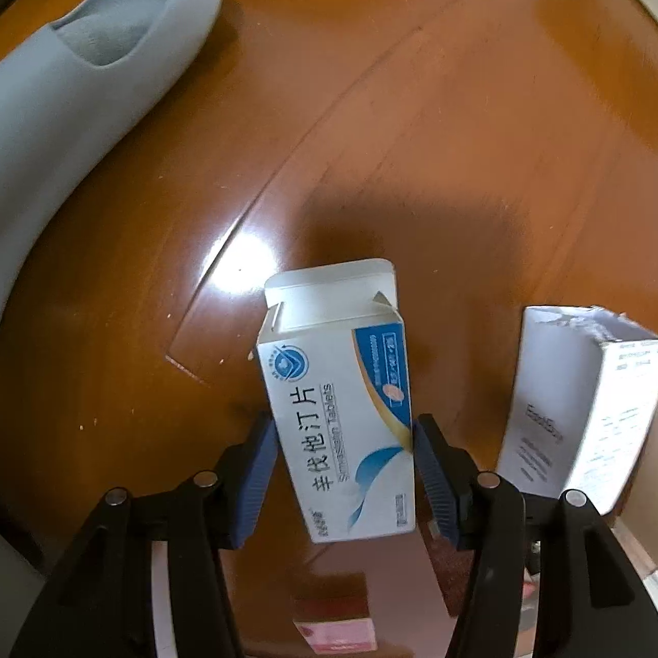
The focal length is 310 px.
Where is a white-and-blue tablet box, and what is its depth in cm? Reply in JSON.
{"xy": [343, 403], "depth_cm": 9.9}
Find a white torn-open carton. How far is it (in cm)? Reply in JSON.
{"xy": [583, 403], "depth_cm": 9.5}
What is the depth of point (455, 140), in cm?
10.2
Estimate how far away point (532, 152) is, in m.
0.103
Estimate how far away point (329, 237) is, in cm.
11.2
